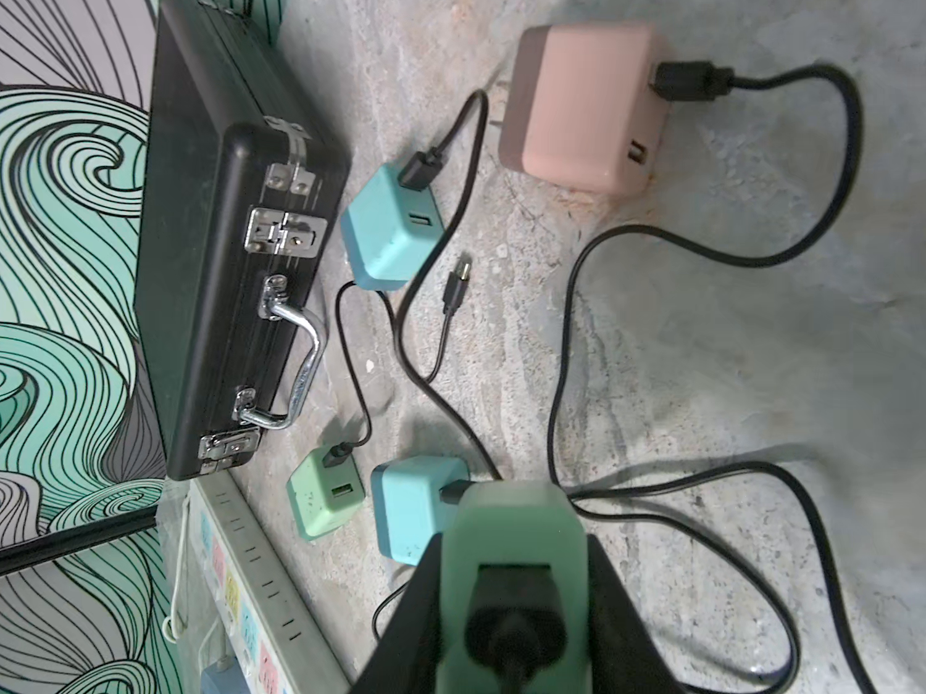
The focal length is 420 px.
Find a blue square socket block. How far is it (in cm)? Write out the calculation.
Location: (392, 229)
Edges: (355, 279), (415, 191)
Span in the image = √((415 − 355)² + (279 − 191)²) = 107 px
True span ≈ 5.0 cm
Depth = focal length × true span / span in the image = 420 × 5.0 / 107 = 19.6 cm
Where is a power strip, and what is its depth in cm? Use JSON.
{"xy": [281, 648], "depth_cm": 29.1}
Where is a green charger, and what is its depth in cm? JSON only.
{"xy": [326, 493], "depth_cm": 24.7}
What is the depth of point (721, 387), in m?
0.12
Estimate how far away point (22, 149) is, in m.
0.34
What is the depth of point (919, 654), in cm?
9.8
